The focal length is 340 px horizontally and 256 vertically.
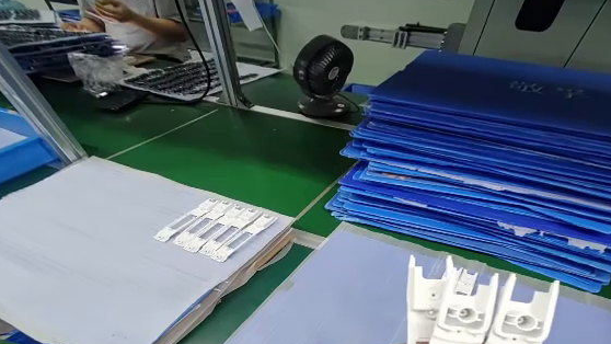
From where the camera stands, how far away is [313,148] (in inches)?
49.05

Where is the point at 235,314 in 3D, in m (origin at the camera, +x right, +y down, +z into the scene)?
(-0.105, 0.268, 0.452)

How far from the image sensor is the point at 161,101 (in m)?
1.314

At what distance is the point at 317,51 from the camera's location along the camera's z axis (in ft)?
3.419

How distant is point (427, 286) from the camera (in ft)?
0.525

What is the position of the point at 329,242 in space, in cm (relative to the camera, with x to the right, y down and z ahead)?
(4.0, 15.9, 57.9)

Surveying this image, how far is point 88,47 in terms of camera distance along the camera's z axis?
1.411 meters

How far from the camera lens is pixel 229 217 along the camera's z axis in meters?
0.595

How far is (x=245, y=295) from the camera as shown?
48.3cm

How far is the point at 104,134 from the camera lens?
53.78 inches

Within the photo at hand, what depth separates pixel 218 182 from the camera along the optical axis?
4.386 ft

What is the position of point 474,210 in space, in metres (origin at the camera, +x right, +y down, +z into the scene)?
(0.279, 0.081, 0.553)
